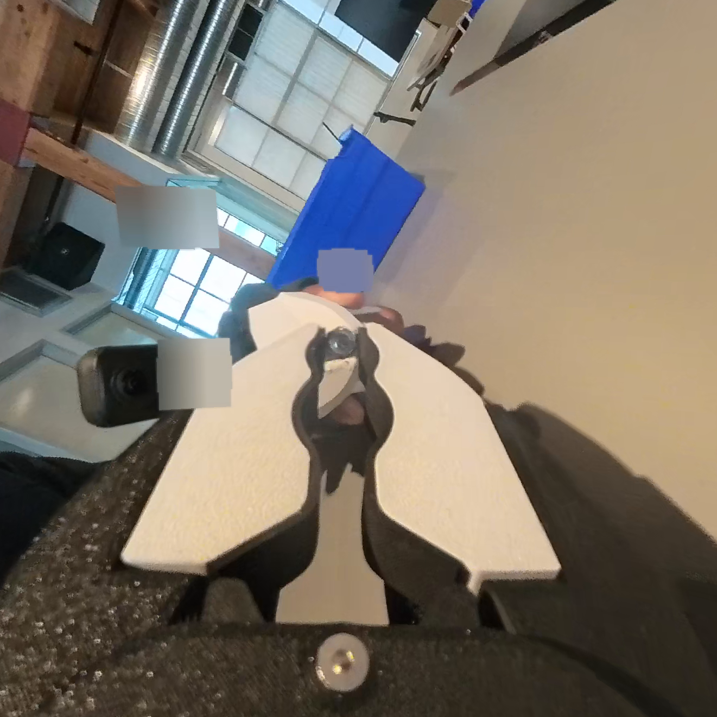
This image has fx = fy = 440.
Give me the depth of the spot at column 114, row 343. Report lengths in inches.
146.1in
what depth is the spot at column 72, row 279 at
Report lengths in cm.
388.7cm
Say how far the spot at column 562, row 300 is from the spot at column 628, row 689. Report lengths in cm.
16.4cm
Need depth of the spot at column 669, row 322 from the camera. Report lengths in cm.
14.2cm
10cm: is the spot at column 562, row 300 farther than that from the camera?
yes
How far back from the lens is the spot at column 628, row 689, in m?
0.051m
